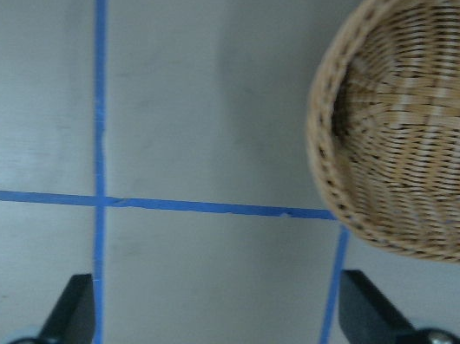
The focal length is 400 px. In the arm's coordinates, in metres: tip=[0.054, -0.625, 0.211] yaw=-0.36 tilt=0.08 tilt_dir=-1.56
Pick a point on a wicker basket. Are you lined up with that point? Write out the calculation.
Wicker basket: at (384, 119)
Spot straight below the gripper: (190, 156)
Error right in the image ≈ 0.170 m
Error up in the image ≈ 0.031 m
Image right, in the arm's axes = (cos(yaw), sin(yaw)) = (cos(-0.36), sin(-0.36)) = (0.936, -0.352)
Image up, in the arm's axes = (-sin(yaw), cos(yaw)) = (0.352, 0.936)
Move = error right × image right + error up × image up = 0.170 × (0.936, -0.352) + 0.031 × (0.352, 0.936) = (0.170, -0.031) m
New position = tip + move = (0.054, -0.625) + (0.170, -0.031) = (0.224, -0.656) m
Length of the move = √(0.170² + (-0.031)²) = 0.173 m
Lined up (within 0.02 m)? 0.173 ≥ 0.02, so no
